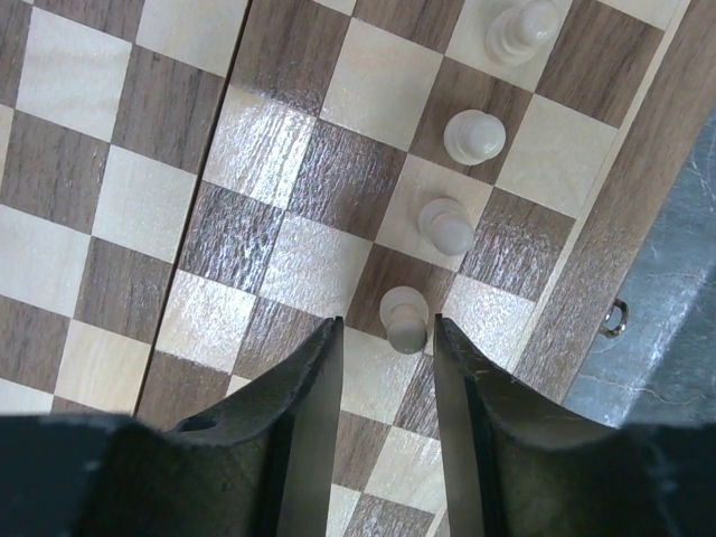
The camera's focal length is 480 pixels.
What's the distance to the spot at (112, 203) from the camera position? I need it in millimetres. Tell me briefly.
Answer:
The camera is 160 mm from the spot at (112, 203).
For the spot at (481, 429) and the spot at (19, 294), which is farther from the camera? Tell me briefly.
Answer:
The spot at (19, 294), I'd say.
depth from camera for the spot at (535, 209)
I need it in millimetres. Tell me briefly.
Answer:
It's 154 mm away.
